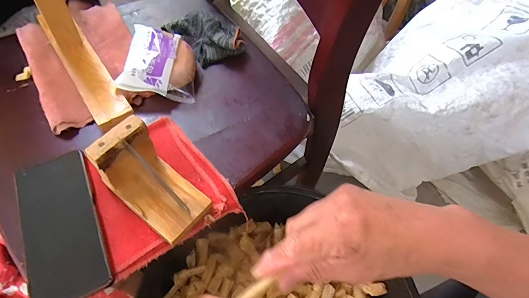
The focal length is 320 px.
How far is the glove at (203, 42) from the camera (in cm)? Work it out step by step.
Opposite edges: (161, 26), (244, 50)
Actual size ≈ 13.3 cm
Size in the image = √((244 − 161)² + (50 − 26)²) = 86 px
Distance from the camera = focal length × actual size / size in the image = 320 × 13.3 / 86 = 49.5 cm
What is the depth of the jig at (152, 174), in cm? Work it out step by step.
Opposite edges: (106, 132), (189, 230)
Actual size ≈ 13.1 cm
Size in the image = √((189 − 106)² + (230 − 132)²) = 128 px
Distance from the camera = focal length × actual size / size in the image = 320 × 13.1 / 128 = 32.8 cm
